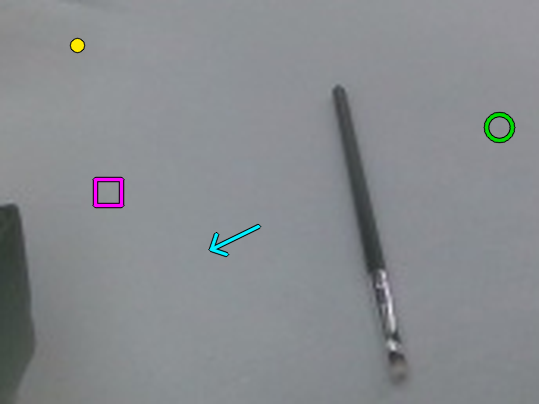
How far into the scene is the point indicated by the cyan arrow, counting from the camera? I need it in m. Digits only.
0.226
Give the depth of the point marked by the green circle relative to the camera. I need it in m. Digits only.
0.268
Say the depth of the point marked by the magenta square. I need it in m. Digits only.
0.253
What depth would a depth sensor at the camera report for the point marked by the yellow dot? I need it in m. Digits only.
0.350
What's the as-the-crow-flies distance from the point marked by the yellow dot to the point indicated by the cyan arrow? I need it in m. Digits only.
0.176
